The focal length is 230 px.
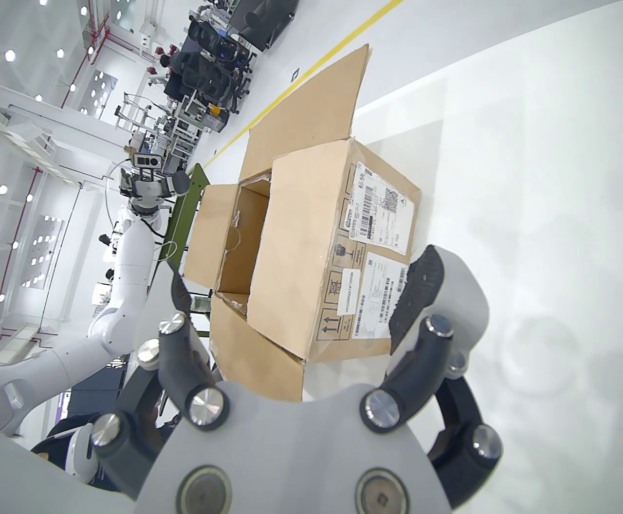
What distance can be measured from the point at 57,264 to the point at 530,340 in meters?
7.196

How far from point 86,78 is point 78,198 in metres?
2.908

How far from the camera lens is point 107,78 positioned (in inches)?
207.37

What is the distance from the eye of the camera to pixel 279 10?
273.8 centimetres

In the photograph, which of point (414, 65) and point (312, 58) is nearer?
point (414, 65)

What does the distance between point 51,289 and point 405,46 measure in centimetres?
718.0

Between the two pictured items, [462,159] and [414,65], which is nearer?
[462,159]

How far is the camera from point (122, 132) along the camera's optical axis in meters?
4.750

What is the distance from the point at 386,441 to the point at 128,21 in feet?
27.914

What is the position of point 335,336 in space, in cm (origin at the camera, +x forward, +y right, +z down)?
(23.9, 3.5, 9.4)

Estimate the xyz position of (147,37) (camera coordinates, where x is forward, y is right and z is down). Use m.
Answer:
(5.001, -3.544, -4.833)

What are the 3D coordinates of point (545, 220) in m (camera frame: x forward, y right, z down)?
(0.211, 0.246, -0.024)

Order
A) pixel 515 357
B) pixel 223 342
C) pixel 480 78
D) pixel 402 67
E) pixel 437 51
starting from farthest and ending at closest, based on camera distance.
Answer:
pixel 402 67, pixel 437 51, pixel 223 342, pixel 480 78, pixel 515 357

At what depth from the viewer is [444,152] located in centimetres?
31.3

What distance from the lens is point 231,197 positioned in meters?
0.486

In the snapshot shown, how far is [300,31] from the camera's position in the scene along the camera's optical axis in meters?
2.494

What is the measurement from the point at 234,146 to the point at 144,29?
4681 millimetres

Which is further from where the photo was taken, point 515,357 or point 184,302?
point 515,357

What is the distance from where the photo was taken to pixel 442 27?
40.10 inches

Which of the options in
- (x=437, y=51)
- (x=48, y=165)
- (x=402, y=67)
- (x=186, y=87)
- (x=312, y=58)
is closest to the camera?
(x=437, y=51)

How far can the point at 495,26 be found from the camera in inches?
32.09

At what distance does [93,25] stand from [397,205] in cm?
855.7

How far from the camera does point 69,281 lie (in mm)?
4811
